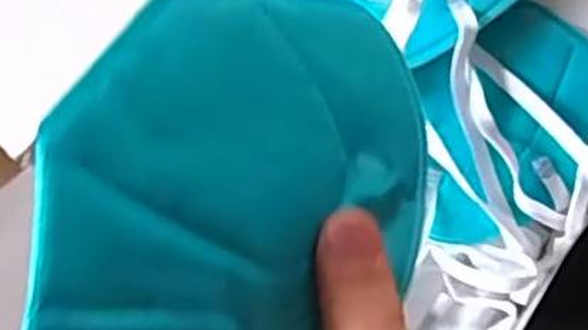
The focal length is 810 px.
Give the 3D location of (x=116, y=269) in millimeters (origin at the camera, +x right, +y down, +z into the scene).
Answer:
(-42, 24, 196)

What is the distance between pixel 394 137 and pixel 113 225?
8.5 cm

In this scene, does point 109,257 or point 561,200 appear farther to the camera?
point 561,200

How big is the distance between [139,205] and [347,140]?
0.06 meters

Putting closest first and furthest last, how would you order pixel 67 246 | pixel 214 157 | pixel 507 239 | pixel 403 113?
1. pixel 67 246
2. pixel 214 157
3. pixel 403 113
4. pixel 507 239

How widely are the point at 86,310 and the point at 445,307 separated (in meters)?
0.20

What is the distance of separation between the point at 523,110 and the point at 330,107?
5.56 inches

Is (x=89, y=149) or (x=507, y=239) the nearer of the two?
(x=89, y=149)

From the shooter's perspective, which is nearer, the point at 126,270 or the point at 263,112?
the point at 126,270

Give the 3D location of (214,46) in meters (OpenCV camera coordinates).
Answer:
(-0.021, -0.032, 0.222)

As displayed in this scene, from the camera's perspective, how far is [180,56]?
0.709ft

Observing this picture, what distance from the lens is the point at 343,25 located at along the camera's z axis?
0.25 metres

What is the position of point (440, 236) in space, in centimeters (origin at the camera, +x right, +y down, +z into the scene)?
(6.2, 3.0, 34.3)

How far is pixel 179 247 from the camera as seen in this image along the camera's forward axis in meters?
0.20

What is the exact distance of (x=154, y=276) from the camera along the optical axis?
0.20 m

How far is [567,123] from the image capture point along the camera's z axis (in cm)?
33.6

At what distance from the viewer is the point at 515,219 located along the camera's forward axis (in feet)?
1.10

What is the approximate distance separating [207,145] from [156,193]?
1.9 cm

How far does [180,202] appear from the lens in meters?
0.21

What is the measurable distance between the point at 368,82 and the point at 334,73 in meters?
0.01

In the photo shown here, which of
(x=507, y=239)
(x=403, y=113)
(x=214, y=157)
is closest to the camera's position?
(x=214, y=157)

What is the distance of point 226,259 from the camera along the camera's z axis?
206 millimetres

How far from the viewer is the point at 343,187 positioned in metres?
0.22
